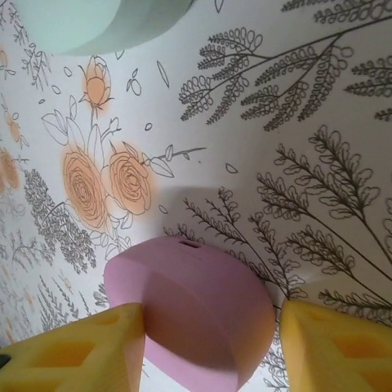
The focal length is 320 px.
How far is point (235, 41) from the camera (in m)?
0.077
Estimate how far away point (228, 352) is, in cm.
7.9
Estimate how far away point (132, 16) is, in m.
0.072
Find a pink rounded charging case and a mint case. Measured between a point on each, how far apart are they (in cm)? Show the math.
Pink rounded charging case: pixel (192, 302), depth: about 8.2 cm
Mint case: pixel (102, 20), depth: about 7.0 cm
Difference in the image plane: about 6.9 cm
Depth difference = 8.2 - 7.0 = 1.2 cm
Distance = sqrt(difference in the image plane^2 + depth difference^2) = sqrt(6.9^2 + 1.2^2) = 7.0 cm
